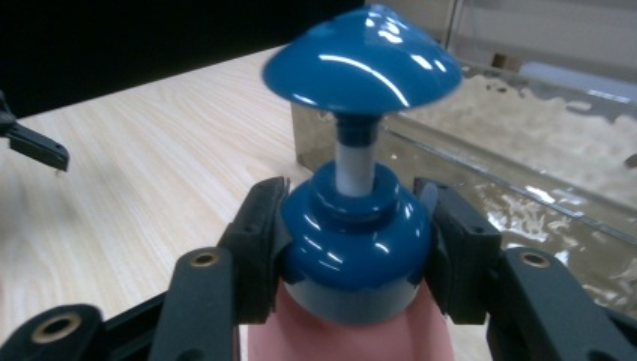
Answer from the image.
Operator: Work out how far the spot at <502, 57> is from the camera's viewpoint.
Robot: 1.850 meters from the camera.
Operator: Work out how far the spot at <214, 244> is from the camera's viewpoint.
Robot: 0.243 meters from the camera.
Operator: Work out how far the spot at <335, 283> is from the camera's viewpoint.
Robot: 0.062 meters from the camera.
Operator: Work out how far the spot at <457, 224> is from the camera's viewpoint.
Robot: 0.072 meters from the camera.
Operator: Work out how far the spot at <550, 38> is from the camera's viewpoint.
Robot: 1.299 meters from the camera.
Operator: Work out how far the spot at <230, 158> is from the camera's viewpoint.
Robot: 0.324 meters from the camera.
